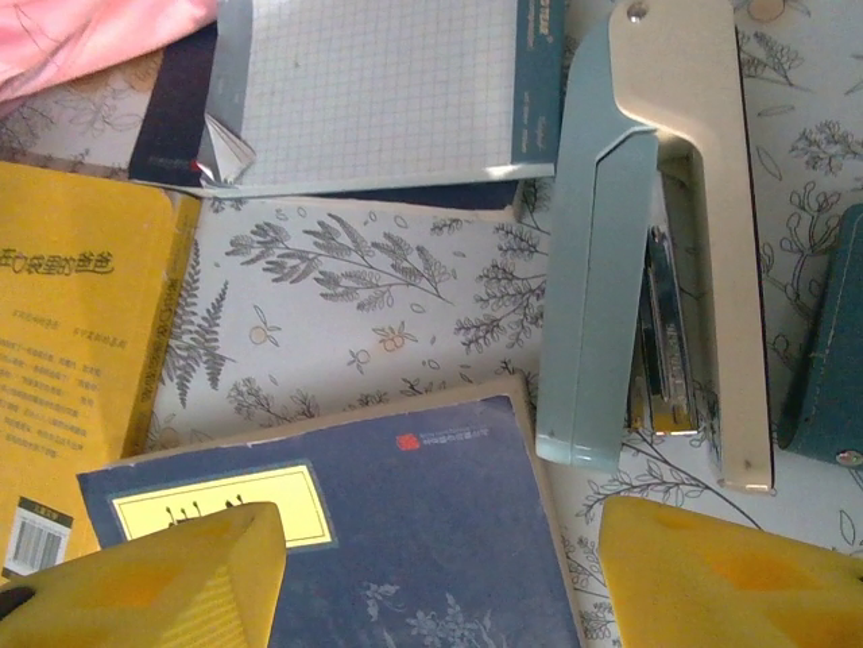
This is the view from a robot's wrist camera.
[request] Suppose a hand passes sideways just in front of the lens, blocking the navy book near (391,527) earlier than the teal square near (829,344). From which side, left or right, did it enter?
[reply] left
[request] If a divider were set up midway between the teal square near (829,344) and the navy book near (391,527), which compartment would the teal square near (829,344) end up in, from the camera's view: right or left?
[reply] right
